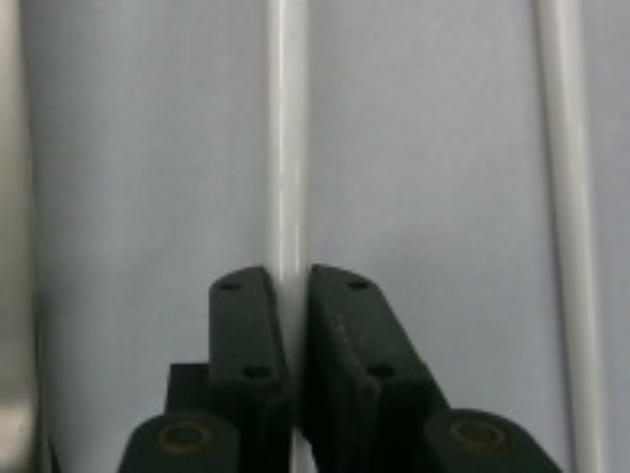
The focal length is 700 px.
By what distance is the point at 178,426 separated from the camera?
0.07 meters

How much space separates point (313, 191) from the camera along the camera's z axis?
0.430ft

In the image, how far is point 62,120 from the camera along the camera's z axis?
12.4 centimetres

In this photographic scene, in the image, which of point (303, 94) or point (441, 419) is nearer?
point (441, 419)

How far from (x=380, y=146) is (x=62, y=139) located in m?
0.06

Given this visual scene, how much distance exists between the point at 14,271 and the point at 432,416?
2.73 inches

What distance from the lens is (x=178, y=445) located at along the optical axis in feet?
0.22

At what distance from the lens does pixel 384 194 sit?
13.3 cm

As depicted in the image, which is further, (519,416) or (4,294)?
(519,416)

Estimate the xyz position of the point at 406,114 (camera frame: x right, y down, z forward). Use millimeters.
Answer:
(16, -22, 134)

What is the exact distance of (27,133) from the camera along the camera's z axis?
0.348 feet

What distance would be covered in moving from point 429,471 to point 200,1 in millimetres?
94

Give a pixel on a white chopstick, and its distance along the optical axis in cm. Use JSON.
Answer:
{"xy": [287, 85], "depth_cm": 13.0}

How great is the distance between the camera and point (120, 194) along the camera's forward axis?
126 millimetres

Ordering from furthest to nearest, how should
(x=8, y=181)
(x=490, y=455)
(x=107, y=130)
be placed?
1. (x=107, y=130)
2. (x=8, y=181)
3. (x=490, y=455)

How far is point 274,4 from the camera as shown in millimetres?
130

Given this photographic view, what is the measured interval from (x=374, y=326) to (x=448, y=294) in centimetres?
5.2

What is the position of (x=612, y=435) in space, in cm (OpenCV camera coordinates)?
(5.7, 3.9, 13.9)
